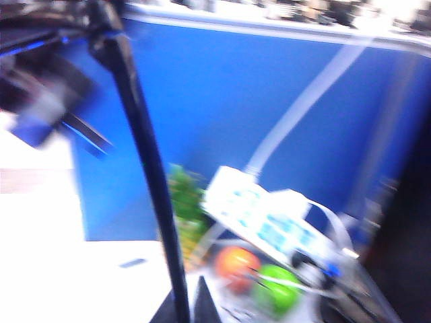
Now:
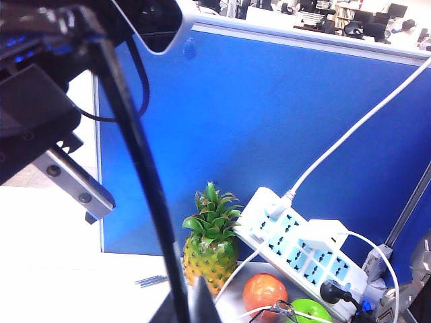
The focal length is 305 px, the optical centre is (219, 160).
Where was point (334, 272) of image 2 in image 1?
[299, 241]
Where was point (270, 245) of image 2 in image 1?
[238, 220]
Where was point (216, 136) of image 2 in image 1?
[180, 121]
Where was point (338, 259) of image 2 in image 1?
[301, 228]
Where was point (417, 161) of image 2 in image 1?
[367, 133]
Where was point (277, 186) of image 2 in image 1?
[242, 165]
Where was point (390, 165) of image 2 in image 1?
[343, 139]
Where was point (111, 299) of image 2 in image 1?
[93, 281]
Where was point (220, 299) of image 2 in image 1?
[197, 274]
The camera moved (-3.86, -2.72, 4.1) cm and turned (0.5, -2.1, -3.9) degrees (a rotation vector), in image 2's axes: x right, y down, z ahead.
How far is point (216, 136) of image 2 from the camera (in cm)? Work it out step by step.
Match in image 1: (180, 121)
Lens distortion: small
Without the rotation = (180, 121) rotated by (-0.5, 2.1, 3.9) degrees = (194, 122)
Disparity in x = 194 - 216 = -22 px
Pixels from centre = 194 - 219 = -25 px
Depth = (focal length × move right - pixels from centre × move ahead) / disparity = (305 × (-3.86) - (-25) × 4.1) / (-22) = (-1177.3 - (-102.5)) / (-22) = -1074.8 / (-22) = 48.9 cm
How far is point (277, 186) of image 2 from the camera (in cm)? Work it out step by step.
Match in image 1: (242, 165)
Lens distortion: small
Without the rotation = (242, 165) rotated by (-0.5, 2.1, 3.9) degrees = (253, 170)
Disparity in x = 253 - 277 = -24 px
Pixels from centre = 253 - 219 = 34 px
Depth = (focal length × move right - pixels from centre × move ahead) / disparity = (305 × (-3.86) - 34 × 4.1) / (-24) = (-1177.3 - 139.4) / (-24) = -1316.7 / (-24) = 54.9 cm
